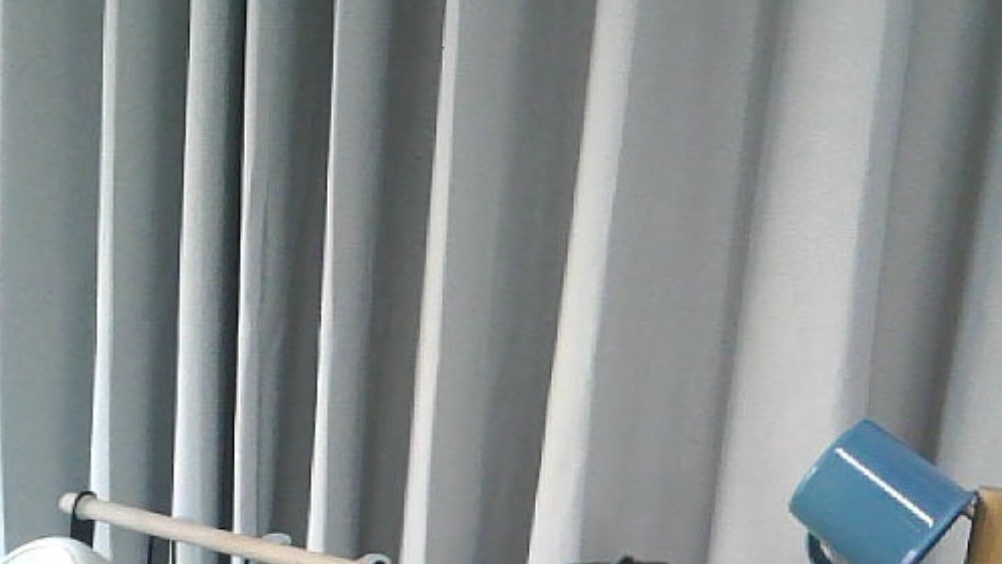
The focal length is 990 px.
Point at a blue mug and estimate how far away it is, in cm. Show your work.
Pixel: (875, 504)
Endpoints: (817, 461), (923, 555)
Apparent size = sqrt((923 - 817)^2 + (555 - 461)^2) = 142 px
True size: about 6.9 cm
Depth = focal length * true size / apparent size = 990 * 6.9 / 142 = 48.1 cm
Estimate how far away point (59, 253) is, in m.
0.849
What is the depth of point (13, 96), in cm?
80.9
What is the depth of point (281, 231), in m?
0.758
